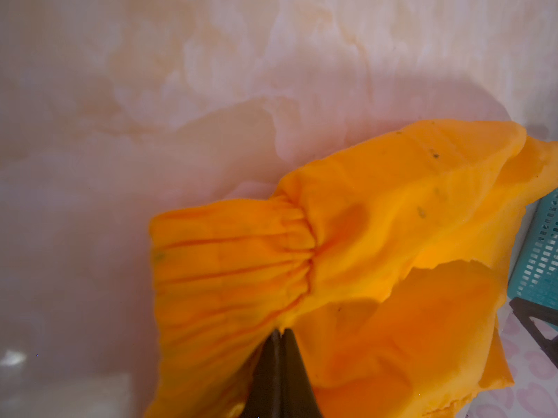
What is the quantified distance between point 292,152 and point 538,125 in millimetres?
387

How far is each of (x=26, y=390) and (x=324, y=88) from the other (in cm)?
13.0

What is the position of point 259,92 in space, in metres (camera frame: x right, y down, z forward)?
(-0.006, -0.037, 0.079)

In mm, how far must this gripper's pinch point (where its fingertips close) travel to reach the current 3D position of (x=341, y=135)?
87

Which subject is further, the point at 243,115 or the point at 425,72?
the point at 425,72

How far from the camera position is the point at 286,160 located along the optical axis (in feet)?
0.303

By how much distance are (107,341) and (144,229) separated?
0.035 metres

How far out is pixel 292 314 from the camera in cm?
8.3

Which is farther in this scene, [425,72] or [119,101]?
[425,72]

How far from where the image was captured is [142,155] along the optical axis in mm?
65

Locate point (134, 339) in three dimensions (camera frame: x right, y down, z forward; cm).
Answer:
(-4.7, 4.0, 7.7)

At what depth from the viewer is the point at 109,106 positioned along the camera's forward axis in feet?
0.192

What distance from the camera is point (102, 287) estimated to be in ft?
0.223

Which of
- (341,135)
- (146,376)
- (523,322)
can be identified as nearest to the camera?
(146,376)

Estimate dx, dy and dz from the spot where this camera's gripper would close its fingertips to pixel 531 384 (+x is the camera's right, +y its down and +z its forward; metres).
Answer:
(0.653, 0.371, 0.507)

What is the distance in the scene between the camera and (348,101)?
0.339 feet

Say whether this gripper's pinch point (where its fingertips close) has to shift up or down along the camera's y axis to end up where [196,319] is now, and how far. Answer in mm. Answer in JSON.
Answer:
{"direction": "up", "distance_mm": 20}

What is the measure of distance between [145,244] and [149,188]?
0.016 meters

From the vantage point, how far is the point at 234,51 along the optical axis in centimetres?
7.2

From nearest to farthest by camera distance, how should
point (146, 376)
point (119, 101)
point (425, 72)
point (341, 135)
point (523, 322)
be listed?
point (119, 101) < point (146, 376) < point (341, 135) < point (425, 72) < point (523, 322)

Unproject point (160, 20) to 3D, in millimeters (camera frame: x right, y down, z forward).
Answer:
(-30, -45, 60)

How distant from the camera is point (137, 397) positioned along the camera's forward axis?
8.3cm

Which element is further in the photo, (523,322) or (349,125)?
(523,322)

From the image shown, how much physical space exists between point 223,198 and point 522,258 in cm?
61.3

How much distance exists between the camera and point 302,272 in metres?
0.082

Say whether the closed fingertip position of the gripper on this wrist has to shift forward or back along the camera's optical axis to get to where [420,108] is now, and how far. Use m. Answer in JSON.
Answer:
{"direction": "forward", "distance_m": 0.041}
